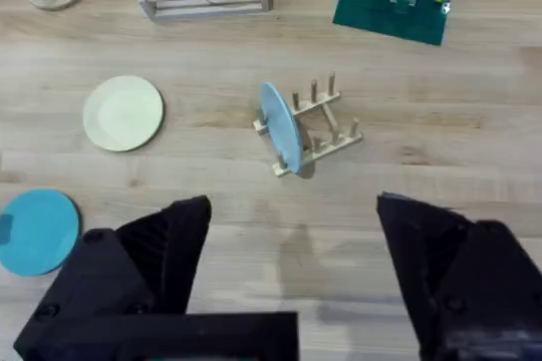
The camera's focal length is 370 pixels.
1. Estimate the distance between the camera and the teal plate seen at 35,233.
49.0 centimeters
2. How far do you reckon the light-blue plate seen at 279,127 is from the teal plate seen at 35,233?
35.6 centimeters
3. how wide would u say the cream plate seen at 124,113 is
12.0 centimeters
4. From the cream plate seen at 124,113, how far is the rack seen at 311,130?
26.8 centimeters
